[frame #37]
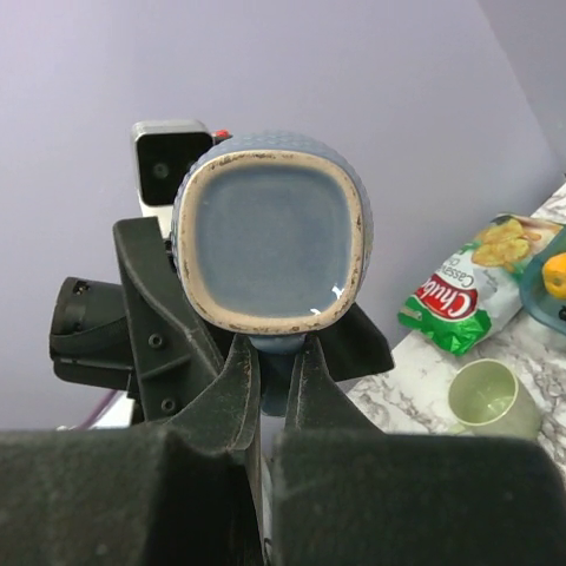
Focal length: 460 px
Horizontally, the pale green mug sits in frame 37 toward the right.
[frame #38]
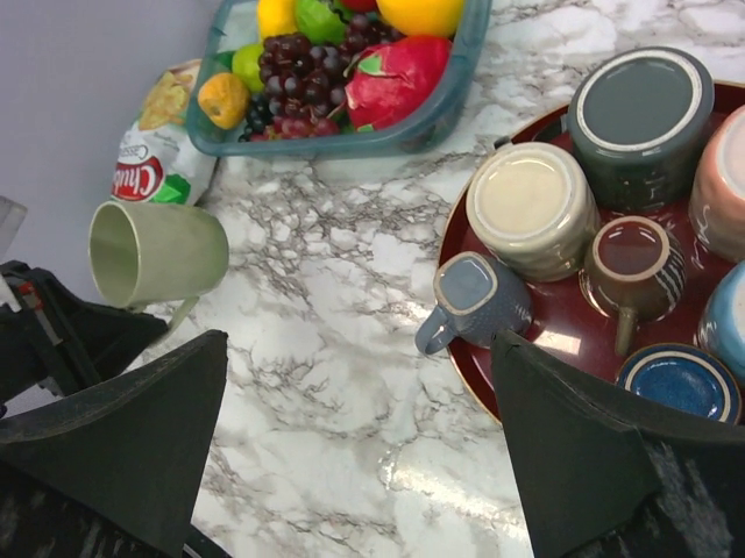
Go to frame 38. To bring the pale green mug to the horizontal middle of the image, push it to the right.
